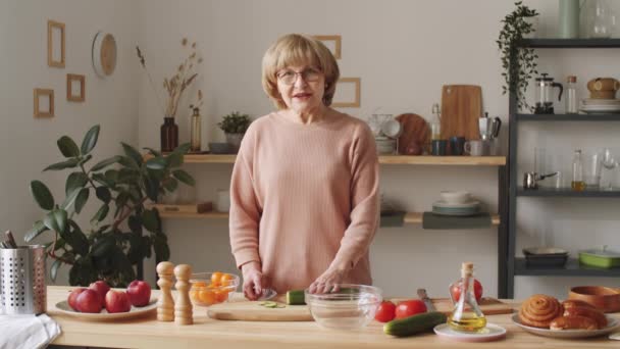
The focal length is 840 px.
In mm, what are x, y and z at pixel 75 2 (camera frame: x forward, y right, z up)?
(4223, -1182, 868)

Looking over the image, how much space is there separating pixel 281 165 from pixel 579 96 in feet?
9.00

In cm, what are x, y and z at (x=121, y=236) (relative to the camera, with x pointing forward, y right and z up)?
(403, -91, -30)

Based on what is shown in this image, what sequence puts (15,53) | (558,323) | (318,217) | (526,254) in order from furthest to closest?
(526,254) → (15,53) → (318,217) → (558,323)

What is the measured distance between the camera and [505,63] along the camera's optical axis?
4441 millimetres

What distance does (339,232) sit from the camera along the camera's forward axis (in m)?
2.40

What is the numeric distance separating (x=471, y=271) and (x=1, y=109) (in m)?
2.46

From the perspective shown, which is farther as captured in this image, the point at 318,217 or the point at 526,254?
the point at 526,254

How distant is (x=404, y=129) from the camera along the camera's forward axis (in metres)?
4.71

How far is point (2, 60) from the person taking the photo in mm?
3607

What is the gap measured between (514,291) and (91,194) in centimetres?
239

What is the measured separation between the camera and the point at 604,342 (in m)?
1.89

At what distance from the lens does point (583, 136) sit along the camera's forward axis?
4.61 meters

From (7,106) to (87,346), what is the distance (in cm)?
193

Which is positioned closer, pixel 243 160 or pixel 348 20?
pixel 243 160

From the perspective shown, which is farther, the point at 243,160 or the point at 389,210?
the point at 389,210

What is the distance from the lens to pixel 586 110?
14.4 ft

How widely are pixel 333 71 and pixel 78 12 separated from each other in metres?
2.31

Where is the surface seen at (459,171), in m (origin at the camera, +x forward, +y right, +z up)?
(4.72, 0.84, 0.01)

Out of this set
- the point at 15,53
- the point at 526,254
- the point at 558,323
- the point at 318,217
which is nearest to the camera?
the point at 558,323

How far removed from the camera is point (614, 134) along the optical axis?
458cm

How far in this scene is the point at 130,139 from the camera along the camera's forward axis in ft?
16.2

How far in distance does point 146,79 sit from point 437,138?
1.77 m
